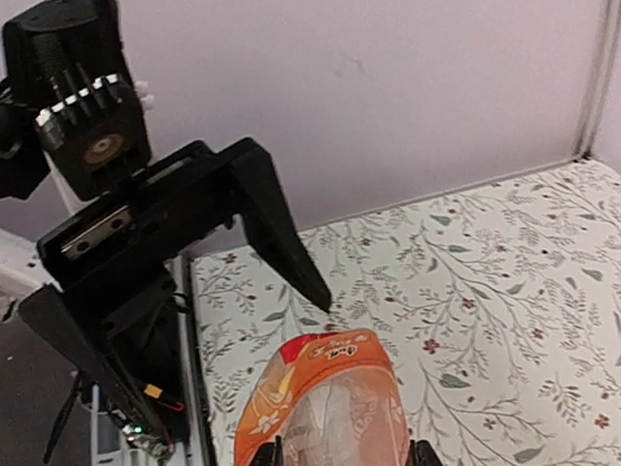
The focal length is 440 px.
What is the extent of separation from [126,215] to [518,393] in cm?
39.9

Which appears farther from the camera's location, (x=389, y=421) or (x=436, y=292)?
(x=436, y=292)

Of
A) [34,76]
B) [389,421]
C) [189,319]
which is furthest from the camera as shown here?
[189,319]

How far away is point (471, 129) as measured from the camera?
0.649 meters

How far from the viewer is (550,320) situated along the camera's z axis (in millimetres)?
456

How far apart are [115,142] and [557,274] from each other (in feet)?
1.745

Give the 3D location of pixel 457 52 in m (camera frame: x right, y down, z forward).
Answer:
(0.202, -0.252, 0.559)

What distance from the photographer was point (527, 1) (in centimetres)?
52.1

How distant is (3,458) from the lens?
39.5 cm

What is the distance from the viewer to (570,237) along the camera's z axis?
545 mm

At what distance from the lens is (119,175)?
0.529 feet

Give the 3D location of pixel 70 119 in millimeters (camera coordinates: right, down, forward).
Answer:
(-76, -35, 123)

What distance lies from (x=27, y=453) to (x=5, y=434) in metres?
0.051

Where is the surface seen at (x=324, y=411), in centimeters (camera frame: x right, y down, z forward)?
(0.3, 4.7, 11.0)

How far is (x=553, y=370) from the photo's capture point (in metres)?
0.409

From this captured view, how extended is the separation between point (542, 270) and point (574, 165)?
272mm

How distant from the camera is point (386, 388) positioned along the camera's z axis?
4.47 inches

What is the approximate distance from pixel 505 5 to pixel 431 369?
0.491 meters

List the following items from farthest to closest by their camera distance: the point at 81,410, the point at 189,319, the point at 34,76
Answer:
the point at 189,319, the point at 81,410, the point at 34,76

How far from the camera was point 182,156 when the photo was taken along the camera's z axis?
209mm

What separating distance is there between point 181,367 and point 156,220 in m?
0.325

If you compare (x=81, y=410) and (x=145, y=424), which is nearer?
(x=145, y=424)

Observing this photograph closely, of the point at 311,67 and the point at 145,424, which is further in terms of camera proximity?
the point at 311,67
